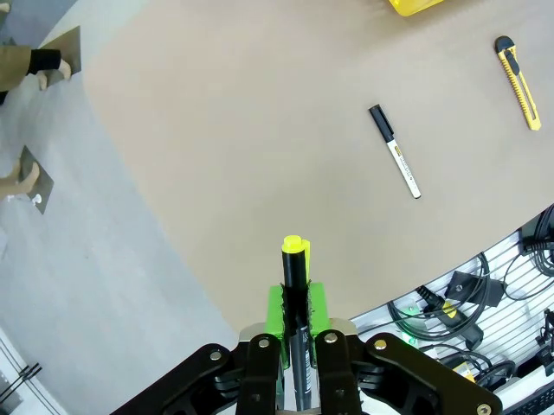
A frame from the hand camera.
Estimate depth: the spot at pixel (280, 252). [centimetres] Estimated at 46.4 centimetres.
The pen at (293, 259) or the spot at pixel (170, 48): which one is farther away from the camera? The spot at pixel (170, 48) is the more distant one.
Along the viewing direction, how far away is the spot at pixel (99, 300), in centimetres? The camera is 174.3 centimetres from the spot at pixel (99, 300).
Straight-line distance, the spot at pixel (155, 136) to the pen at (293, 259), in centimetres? 39.0 centimetres
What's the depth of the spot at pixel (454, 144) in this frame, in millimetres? About 378 millimetres.
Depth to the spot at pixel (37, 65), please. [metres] Roughly 1.151 metres from the viewpoint.
